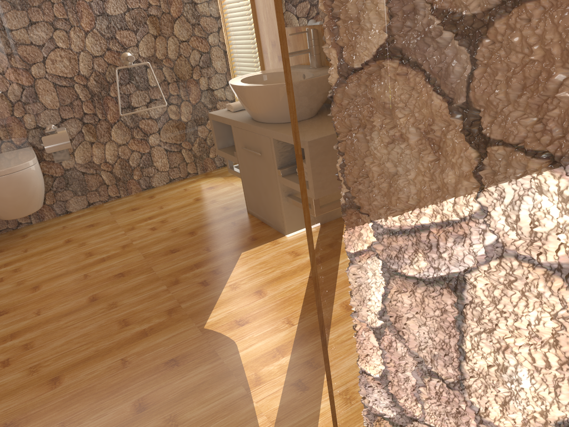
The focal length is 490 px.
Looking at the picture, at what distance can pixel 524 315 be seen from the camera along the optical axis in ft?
1.25

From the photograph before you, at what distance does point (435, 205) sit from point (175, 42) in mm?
3342

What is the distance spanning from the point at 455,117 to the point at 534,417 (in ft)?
0.83

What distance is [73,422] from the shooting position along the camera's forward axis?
1.56 metres

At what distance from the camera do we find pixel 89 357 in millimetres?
1860

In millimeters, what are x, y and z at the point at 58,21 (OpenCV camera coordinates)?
(-1395, -1183, 3037)

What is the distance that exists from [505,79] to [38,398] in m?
1.83

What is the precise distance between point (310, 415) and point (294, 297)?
0.64 meters

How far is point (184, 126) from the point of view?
362 cm

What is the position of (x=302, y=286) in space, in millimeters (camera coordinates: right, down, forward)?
(75, 312, 2105)

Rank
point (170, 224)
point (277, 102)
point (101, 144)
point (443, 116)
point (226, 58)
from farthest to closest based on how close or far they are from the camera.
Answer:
1. point (226, 58)
2. point (101, 144)
3. point (170, 224)
4. point (277, 102)
5. point (443, 116)

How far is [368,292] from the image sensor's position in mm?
570

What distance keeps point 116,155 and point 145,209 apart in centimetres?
49

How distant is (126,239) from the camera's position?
2.84m

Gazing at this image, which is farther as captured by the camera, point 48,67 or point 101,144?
point 101,144

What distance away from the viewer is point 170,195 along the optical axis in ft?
11.3

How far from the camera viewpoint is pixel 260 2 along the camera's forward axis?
9.96 ft

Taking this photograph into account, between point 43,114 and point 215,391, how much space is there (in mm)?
2352

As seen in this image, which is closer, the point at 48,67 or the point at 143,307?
the point at 143,307

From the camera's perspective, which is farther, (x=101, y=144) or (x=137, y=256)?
(x=101, y=144)

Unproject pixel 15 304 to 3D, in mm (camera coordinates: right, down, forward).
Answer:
(-1263, 430, 2317)

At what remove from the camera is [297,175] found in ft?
7.83

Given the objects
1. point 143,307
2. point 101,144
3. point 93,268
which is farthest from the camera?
point 101,144
